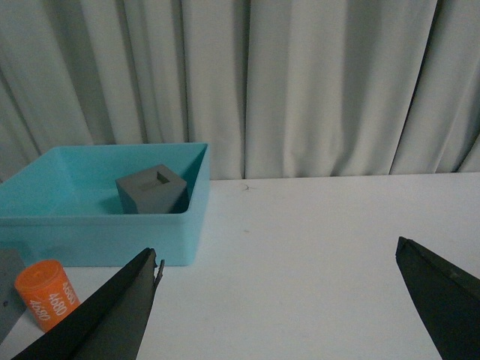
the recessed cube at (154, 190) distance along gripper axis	33cm
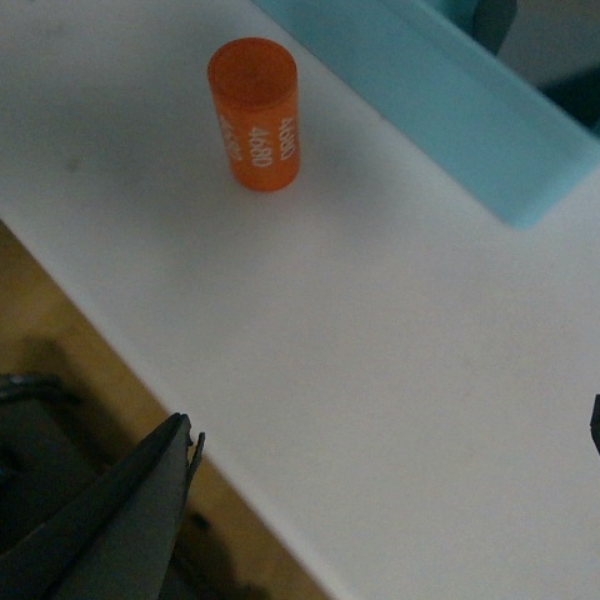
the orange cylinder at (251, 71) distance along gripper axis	20cm
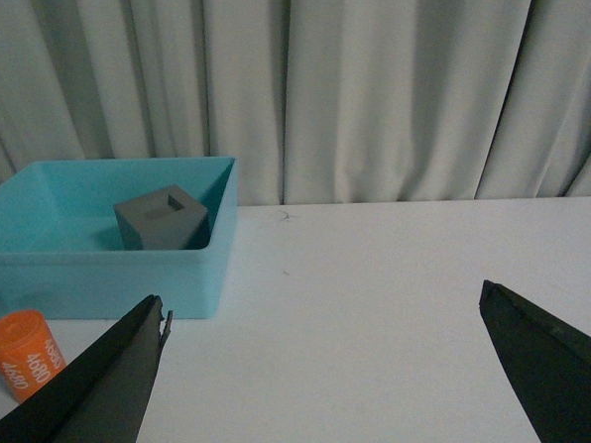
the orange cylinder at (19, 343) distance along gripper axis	15cm
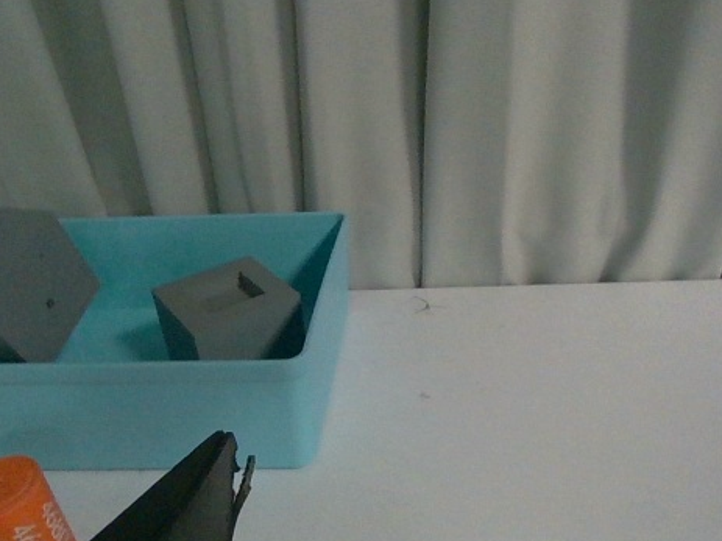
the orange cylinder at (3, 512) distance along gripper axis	15cm
